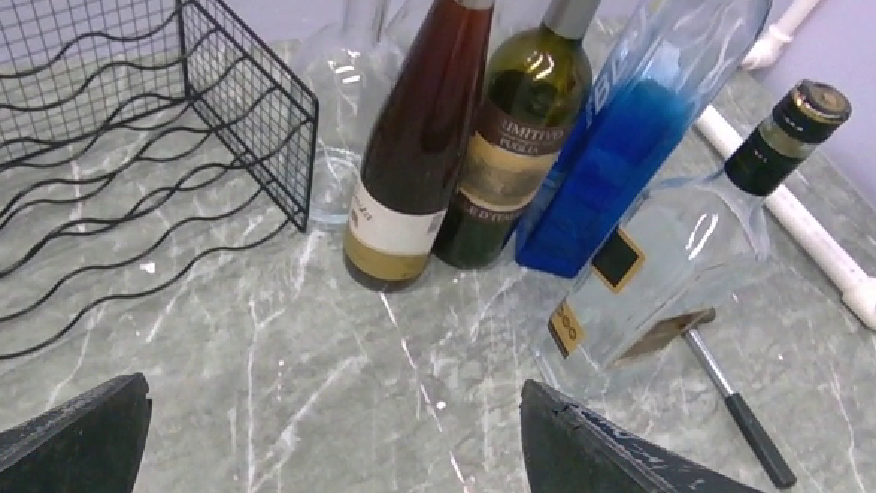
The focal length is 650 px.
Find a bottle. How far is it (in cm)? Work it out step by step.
Location: (411, 165)
Opposite edges: (384, 106), (471, 131)
Size in the image = sqrt((471 - 384)**2 + (131 - 106)**2) = 91 px
Real size ~ 5.9 cm
Depth = focal length * real size / size in the image = 650 * 5.9 / 91 = 42.1 cm
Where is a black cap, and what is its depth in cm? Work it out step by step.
Location: (811, 111)
Opposite edges: (787, 135), (835, 88)
Size in the image = sqrt((835 - 787)**2 + (135 - 88)**2) = 67 px
Real size ~ 3.0 cm
Depth = focal length * real size / size in the image = 650 * 3.0 / 67 = 29.1 cm
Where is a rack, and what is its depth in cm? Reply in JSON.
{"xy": [6, 145], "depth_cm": 55.7}
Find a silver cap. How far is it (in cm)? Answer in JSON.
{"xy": [582, 0], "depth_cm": 38.2}
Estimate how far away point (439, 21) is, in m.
0.362
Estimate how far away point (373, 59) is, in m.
0.461
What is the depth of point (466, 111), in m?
0.407
